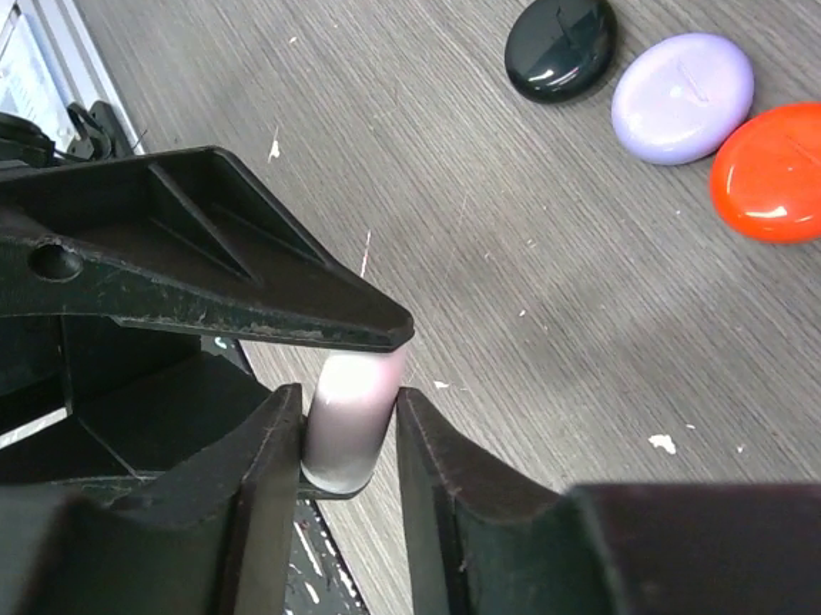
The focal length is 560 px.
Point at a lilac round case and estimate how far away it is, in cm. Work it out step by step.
Position in the image: (683, 96)
Endpoints: (639, 57), (726, 137)
Span in pixels = sqrt((726 - 639)^2 + (137 - 57)^2) = 118 px
Actual span: about 4.6 cm
Depth = focal length * actual span / span in pixels = 560 * 4.6 / 118 = 21.8 cm
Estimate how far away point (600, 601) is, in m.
0.031
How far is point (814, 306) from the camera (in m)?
0.205
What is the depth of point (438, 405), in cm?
29.6
